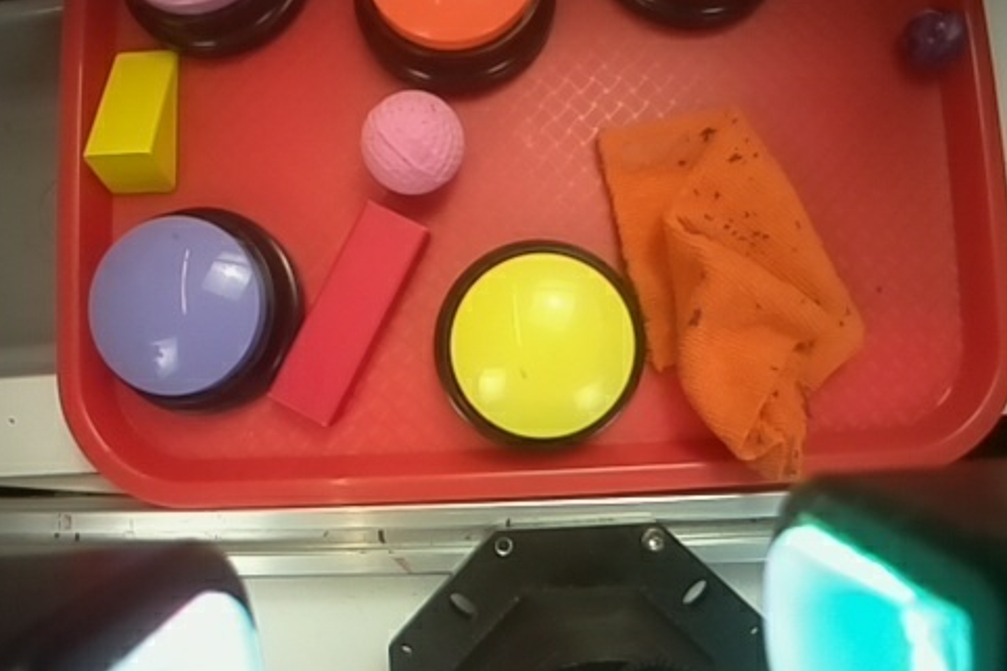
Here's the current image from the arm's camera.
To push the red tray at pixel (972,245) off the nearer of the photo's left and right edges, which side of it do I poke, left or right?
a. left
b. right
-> a.
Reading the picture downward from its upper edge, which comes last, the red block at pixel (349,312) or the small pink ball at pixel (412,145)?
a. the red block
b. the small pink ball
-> a.
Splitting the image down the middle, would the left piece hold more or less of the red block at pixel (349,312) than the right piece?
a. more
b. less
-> a.
